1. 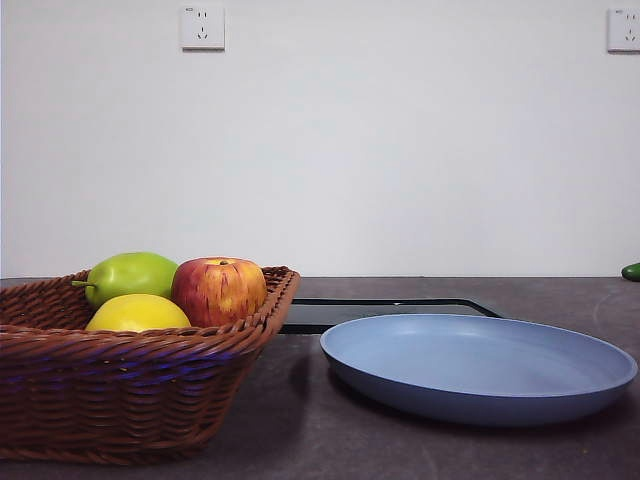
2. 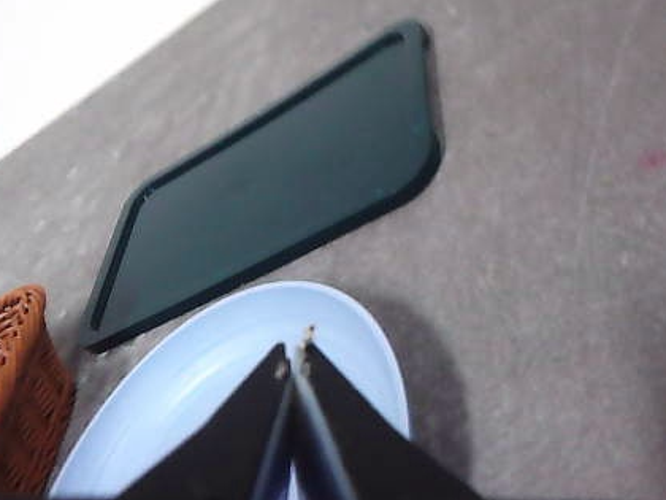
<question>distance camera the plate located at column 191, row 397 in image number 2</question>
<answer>approx. 13.2 inches</answer>
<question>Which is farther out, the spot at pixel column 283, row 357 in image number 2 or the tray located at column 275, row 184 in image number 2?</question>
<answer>the tray located at column 275, row 184 in image number 2</answer>
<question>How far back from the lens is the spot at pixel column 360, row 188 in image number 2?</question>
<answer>approx. 14.4 inches</answer>
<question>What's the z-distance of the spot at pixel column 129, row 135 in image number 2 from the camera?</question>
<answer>approx. 26.6 inches</answer>
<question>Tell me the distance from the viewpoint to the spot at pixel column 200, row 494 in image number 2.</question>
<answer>approx. 3.1 inches</answer>
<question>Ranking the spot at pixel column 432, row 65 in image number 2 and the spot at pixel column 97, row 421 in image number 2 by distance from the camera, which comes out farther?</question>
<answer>the spot at pixel column 432, row 65 in image number 2</answer>
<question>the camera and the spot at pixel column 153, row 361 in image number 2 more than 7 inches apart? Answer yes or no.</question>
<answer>yes</answer>
